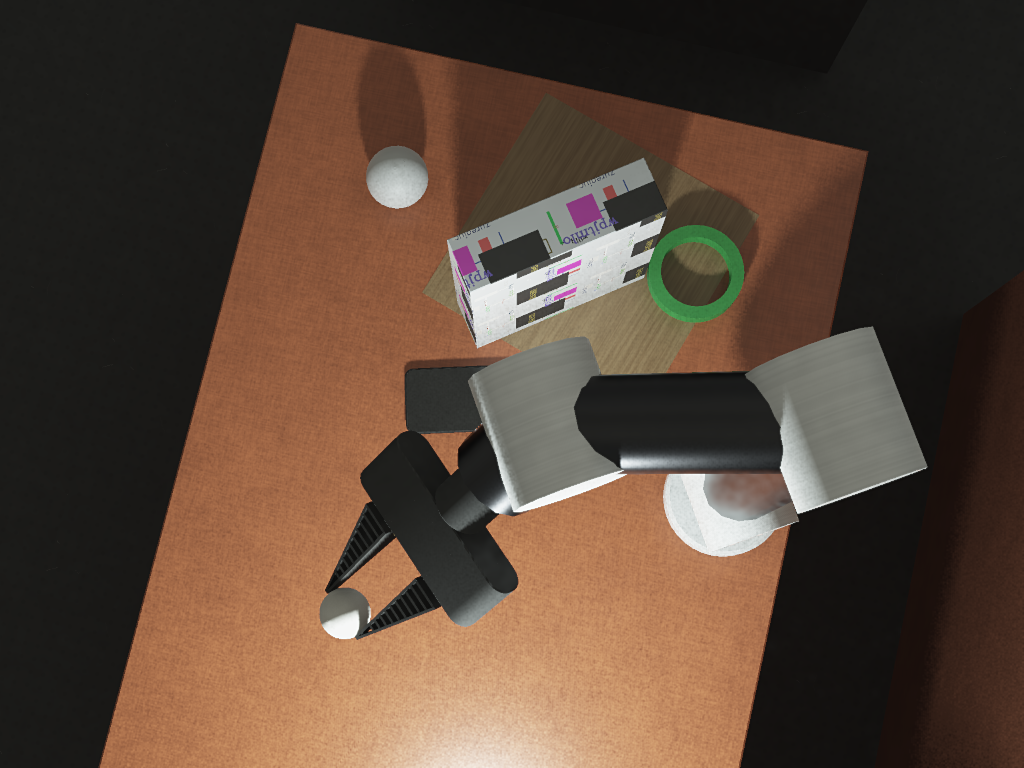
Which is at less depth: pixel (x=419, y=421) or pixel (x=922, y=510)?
pixel (x=419, y=421)
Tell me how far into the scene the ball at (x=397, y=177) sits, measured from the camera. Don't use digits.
one hundred seventy-five centimetres
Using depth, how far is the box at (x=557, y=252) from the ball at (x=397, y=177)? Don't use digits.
thirty-one centimetres
